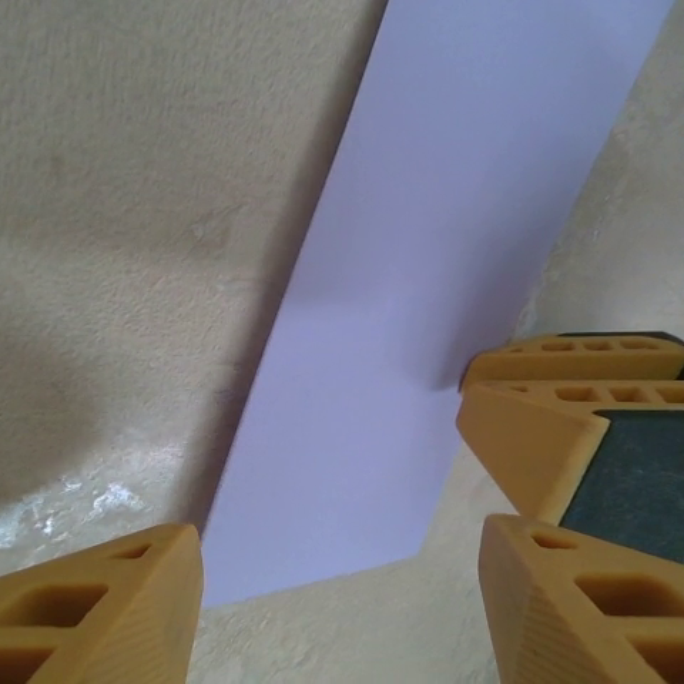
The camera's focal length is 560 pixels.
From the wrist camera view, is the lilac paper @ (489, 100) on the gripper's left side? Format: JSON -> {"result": false}
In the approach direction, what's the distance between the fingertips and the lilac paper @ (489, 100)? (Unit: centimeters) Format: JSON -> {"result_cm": 7.9}
